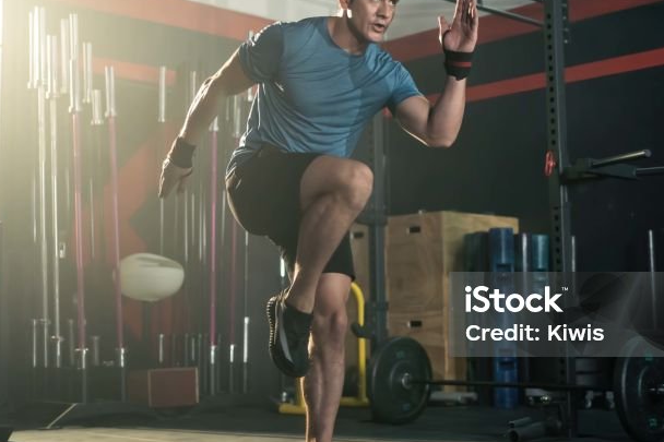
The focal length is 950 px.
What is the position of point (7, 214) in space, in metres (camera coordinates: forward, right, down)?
(5.23, -1.78, -0.04)

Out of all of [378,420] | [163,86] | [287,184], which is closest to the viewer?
[287,184]

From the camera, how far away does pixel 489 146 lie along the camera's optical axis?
22.9ft

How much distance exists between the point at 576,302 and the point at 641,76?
8.46 ft

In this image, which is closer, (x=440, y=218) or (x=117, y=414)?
(x=117, y=414)

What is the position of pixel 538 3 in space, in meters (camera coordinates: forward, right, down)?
(6.73, 1.48, -1.55)

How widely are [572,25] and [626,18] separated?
45cm

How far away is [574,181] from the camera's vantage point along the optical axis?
404 centimetres

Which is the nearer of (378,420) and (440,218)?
(378,420)

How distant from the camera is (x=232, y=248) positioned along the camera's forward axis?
19.8 feet

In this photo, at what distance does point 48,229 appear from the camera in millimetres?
5353

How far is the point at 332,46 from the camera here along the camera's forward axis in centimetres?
253

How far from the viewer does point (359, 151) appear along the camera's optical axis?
228 inches

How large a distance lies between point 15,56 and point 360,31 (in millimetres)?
3447

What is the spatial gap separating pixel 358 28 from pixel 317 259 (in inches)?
24.3

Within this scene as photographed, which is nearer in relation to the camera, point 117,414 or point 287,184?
point 287,184

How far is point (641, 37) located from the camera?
611 cm

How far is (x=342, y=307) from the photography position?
102 inches

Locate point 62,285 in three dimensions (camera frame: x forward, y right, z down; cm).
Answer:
(547, -154, 37)

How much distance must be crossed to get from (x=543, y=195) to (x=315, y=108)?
443 centimetres

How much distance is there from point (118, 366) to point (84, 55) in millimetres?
1850

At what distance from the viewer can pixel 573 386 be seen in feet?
12.7

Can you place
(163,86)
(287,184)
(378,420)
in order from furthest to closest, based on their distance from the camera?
1. (163,86)
2. (378,420)
3. (287,184)
